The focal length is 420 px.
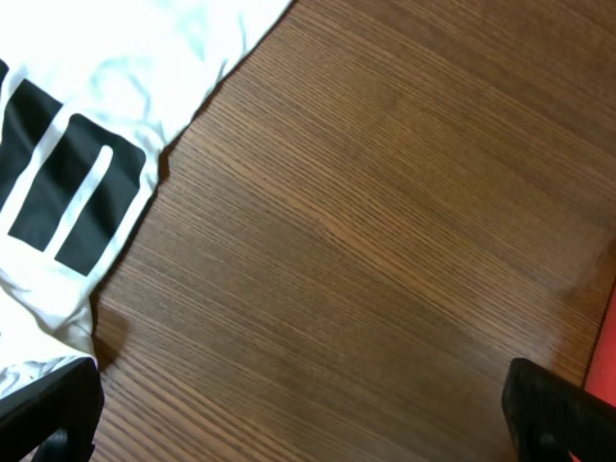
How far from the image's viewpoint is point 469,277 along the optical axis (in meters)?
0.260

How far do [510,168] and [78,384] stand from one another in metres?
0.257

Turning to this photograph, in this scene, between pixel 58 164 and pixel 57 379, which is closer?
pixel 57 379

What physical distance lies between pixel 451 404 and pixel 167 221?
20.9 cm

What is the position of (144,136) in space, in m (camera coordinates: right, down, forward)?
(-0.092, -0.053, 0.233)

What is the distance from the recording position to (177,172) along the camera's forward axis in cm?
24.6

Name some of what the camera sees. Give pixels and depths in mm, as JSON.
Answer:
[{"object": "white shirt", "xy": [37, 168], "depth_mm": 225}]

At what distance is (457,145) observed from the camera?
25.8cm

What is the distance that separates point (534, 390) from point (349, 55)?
219 millimetres

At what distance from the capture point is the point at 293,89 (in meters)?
0.250

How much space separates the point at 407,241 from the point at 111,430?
0.698 ft

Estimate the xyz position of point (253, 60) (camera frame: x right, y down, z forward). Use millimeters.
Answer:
(-33, -101, 248)

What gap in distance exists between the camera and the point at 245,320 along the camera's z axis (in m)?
0.252

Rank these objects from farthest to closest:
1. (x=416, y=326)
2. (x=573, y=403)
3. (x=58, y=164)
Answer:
(x=416, y=326), (x=58, y=164), (x=573, y=403)

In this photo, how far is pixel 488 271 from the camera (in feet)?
0.857

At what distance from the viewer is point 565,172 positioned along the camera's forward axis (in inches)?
10.36

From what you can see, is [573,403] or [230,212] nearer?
[573,403]

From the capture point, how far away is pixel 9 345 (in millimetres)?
226
